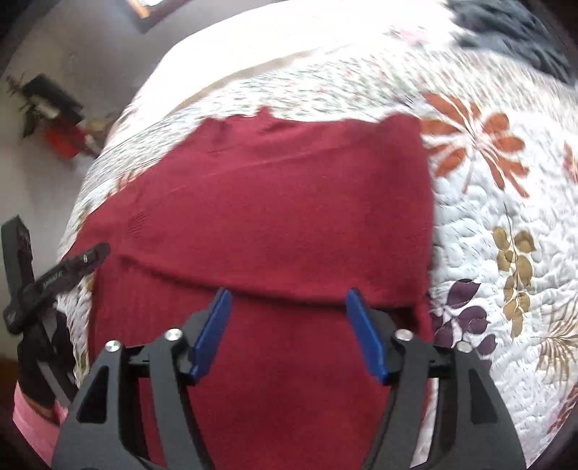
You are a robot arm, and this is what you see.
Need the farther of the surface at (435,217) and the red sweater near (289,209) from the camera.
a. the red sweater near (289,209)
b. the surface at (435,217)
a
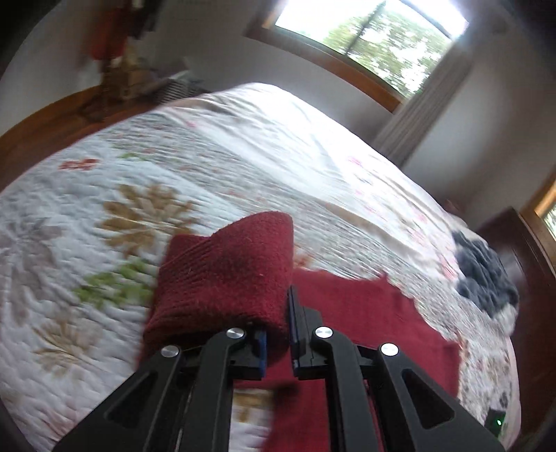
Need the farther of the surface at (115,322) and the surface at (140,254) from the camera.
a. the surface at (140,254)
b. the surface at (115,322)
a
